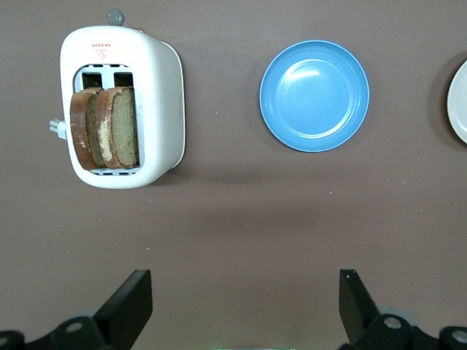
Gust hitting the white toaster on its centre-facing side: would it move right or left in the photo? left
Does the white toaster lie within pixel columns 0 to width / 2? yes
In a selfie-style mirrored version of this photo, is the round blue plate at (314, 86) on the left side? yes
